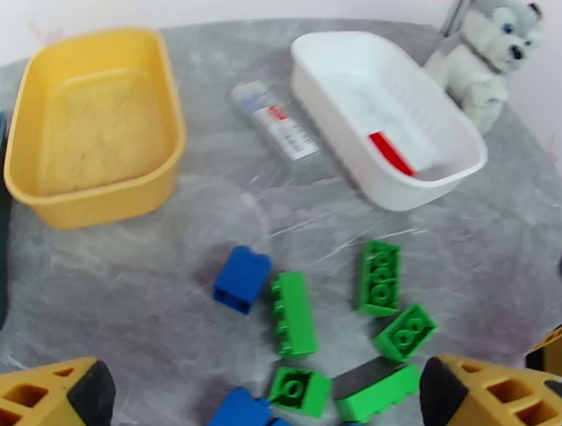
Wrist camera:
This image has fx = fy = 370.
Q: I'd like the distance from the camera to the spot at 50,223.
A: Around 27.1 cm.
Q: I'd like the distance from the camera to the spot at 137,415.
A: Around 22.5 cm.
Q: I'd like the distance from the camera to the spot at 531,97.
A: Around 56.4 cm.
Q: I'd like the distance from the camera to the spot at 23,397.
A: Around 6.5 cm.
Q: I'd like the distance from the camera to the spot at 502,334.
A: Around 31.3 cm.
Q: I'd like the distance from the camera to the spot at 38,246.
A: Around 27.5 cm.
